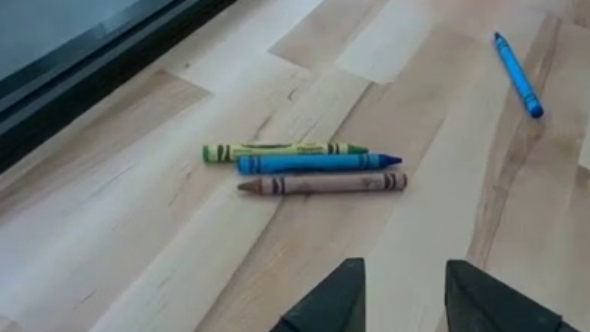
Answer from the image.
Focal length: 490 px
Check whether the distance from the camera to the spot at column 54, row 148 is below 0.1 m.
No.
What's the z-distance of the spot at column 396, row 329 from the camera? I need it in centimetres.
21.4 cm.
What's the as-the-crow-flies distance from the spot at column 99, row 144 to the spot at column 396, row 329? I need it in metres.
0.189 m.
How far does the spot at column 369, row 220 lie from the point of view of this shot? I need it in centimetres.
25.4 cm.
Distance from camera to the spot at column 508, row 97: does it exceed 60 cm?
No.
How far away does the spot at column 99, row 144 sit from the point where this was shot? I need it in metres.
0.285 m.
